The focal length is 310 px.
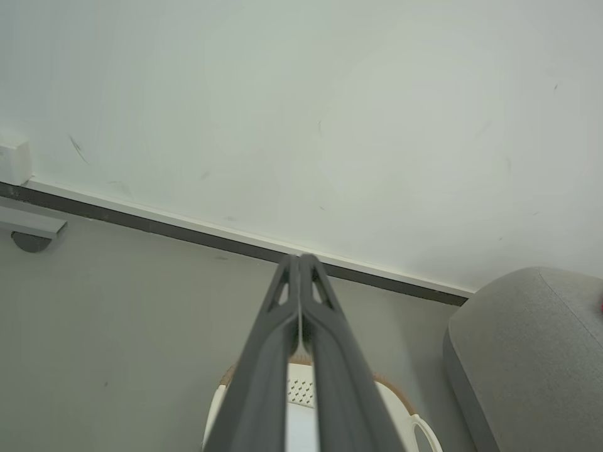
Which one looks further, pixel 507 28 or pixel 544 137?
pixel 544 137

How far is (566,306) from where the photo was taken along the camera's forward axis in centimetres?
49.2

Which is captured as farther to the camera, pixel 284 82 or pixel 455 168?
pixel 455 168

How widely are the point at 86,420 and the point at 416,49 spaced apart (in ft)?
2.64

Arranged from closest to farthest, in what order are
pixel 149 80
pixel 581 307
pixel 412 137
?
pixel 581 307 < pixel 149 80 < pixel 412 137

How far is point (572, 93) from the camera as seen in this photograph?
1.976 ft

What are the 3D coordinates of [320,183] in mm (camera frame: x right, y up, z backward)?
(42, 95, -698)

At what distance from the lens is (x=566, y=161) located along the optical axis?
684 mm

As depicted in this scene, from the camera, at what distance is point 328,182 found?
0.70 meters

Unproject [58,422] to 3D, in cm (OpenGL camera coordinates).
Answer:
(-34.7, -28.1, -39.7)

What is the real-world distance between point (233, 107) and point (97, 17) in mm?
267

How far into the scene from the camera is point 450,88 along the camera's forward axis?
1.951ft

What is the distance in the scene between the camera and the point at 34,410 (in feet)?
1.30

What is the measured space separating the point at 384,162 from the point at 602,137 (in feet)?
1.54

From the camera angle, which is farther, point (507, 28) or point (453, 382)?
point (453, 382)

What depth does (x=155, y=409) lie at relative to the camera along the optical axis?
45.5 cm

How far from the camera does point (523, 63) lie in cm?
57.1

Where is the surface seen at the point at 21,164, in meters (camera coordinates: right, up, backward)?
(-0.589, 0.131, -0.610)

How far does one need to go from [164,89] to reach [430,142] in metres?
0.54

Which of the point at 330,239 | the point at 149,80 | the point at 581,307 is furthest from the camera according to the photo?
the point at 330,239

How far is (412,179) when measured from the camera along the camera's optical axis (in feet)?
2.30

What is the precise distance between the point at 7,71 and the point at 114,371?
0.59 m

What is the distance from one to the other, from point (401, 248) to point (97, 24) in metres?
0.80
